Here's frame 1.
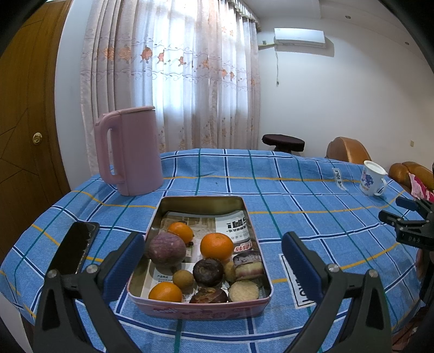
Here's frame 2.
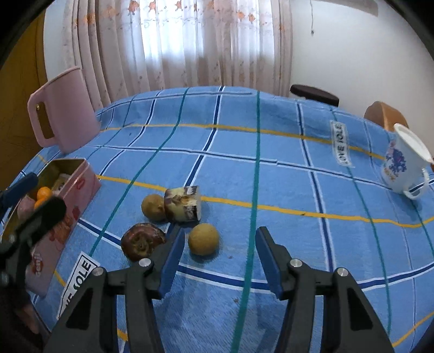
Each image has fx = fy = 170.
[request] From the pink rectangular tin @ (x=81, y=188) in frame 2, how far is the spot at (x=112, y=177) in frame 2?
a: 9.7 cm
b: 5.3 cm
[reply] b
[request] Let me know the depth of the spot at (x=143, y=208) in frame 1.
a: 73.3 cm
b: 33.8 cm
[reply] b
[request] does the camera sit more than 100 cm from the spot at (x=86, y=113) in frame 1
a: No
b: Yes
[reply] a
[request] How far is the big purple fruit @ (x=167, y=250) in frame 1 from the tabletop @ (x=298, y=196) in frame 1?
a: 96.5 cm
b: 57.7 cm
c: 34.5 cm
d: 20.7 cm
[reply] c
